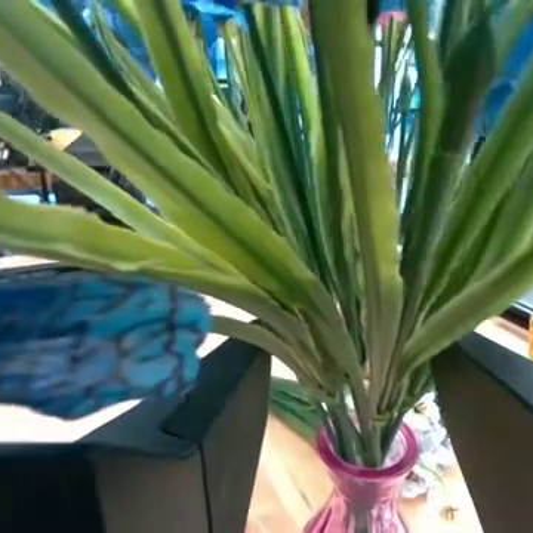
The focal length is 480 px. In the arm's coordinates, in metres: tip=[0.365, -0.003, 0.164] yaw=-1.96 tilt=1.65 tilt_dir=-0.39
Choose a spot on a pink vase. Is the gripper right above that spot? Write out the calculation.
Pink vase: pixel (360, 508)
Going straight down, the gripper lands at: (362, 381)
Error right in the picture ≈ 0.005 m
Error up in the picture ≈ 0.036 m (measured in the arm's xy plane; from this camera angle, the point appears below the landing spot)
Picture right, in the arm's axes = (cos(yaw), sin(yaw)) = (cos(-1.96), sin(-1.96)) = (-0.379, -0.925)
Picture up, in the arm's axes = (-sin(yaw), cos(yaw)) = (0.925, -0.379)
Move = error right × picture right + error up × picture up = 0.005 × (-0.379, -0.925) + 0.036 × (0.925, -0.379) = (0.031, -0.018) m
New position = tip + move = (0.365, -0.003) + (0.031, -0.018) = (0.396, -0.021) m
Distance to move = √(0.031² + (-0.018)²) = 0.036 m
Lined up (within 0.02 m)? 0.036 ≥ 0.02, so no
